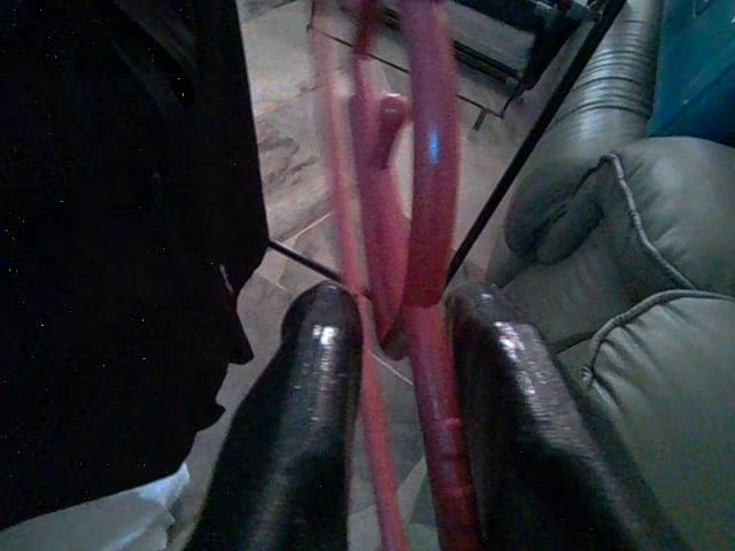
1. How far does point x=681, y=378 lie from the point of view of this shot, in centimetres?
approximately 28.4 centimetres
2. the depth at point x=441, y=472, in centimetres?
approximately 7.9 centimetres
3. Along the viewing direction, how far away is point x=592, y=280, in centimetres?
approximately 42.7 centimetres
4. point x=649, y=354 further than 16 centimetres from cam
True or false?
true
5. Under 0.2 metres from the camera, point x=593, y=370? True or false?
false
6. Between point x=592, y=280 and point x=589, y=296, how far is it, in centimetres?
approximately 1.6 centimetres
